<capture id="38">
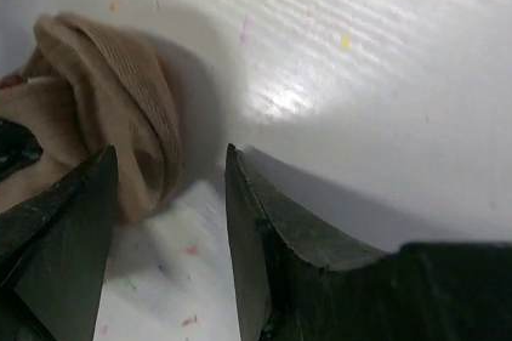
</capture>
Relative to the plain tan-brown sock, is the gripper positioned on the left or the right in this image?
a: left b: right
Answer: b: right
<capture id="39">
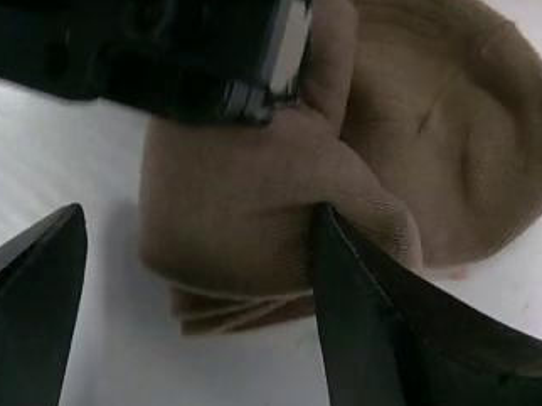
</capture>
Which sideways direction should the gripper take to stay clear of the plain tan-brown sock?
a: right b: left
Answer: b: left
